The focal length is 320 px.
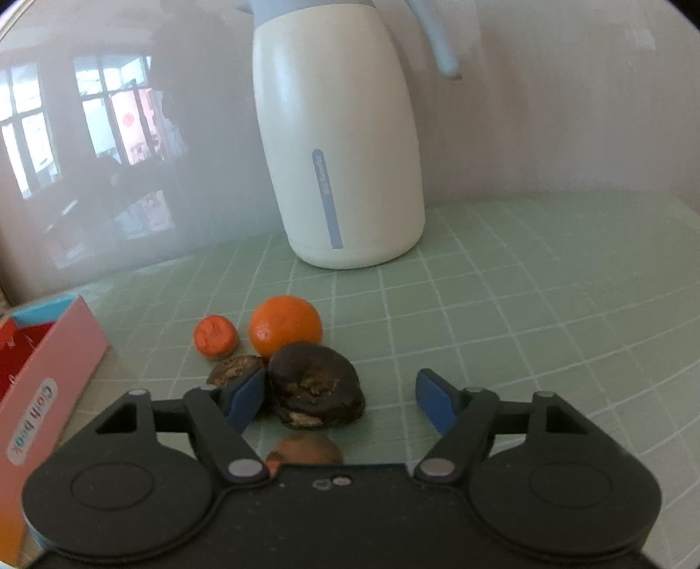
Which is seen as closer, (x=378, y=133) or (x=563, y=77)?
(x=378, y=133)

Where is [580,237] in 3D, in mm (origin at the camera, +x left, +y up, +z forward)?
(-228, 58, 246)

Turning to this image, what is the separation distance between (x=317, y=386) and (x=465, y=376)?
0.259ft

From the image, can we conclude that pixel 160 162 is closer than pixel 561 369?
No

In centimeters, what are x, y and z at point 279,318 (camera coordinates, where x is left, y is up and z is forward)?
(3.3, -1.1, 17.4)

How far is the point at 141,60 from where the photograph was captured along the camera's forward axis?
0.258m

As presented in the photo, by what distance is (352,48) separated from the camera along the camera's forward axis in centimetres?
17.8

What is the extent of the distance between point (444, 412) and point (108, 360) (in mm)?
274

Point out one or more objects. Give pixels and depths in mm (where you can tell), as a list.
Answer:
- white jug (346, 145): 209 mm
- pink outer wall (48, 377)
- smaller dark fruit (236, 368)
- small red-orange fruit (215, 337): 204 mm

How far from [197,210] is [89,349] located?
0.734 ft

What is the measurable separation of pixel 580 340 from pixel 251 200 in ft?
1.171

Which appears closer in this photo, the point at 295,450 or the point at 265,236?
the point at 295,450

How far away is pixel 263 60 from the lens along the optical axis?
193 mm

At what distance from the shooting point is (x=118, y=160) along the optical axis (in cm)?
33.2

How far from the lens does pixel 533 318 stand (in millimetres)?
183

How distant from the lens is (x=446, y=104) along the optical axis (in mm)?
295

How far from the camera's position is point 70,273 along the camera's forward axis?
1.415ft

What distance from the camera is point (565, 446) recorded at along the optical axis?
5.5 cm
